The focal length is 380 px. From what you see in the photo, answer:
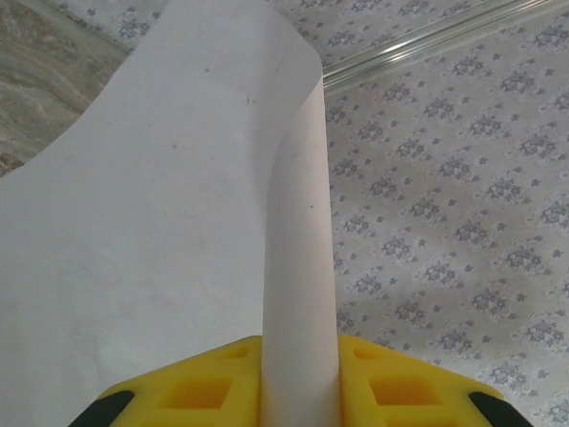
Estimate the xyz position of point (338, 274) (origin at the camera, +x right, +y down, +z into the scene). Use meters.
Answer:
(0.105, 0.119, 0.723)

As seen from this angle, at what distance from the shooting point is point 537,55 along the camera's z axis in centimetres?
60.7

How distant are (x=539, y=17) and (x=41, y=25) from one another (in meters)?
0.755

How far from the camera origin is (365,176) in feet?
2.365

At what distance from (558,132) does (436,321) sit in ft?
1.207

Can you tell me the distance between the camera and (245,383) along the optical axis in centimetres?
6.6

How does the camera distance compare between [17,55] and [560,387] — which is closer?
[17,55]

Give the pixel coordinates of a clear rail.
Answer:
[443, 37]

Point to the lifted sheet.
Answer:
(157,223)

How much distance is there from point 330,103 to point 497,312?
0.497 m

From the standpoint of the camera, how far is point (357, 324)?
2.272ft

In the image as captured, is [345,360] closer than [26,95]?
Yes

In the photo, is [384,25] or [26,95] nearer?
[26,95]

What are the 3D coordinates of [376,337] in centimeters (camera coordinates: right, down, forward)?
(16.8, 22.6, 67.4)

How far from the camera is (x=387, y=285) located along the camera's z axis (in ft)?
2.224

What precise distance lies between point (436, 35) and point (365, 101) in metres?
0.168

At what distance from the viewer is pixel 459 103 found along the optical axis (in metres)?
0.655

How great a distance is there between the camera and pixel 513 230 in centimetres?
59.5

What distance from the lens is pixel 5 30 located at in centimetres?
43.5
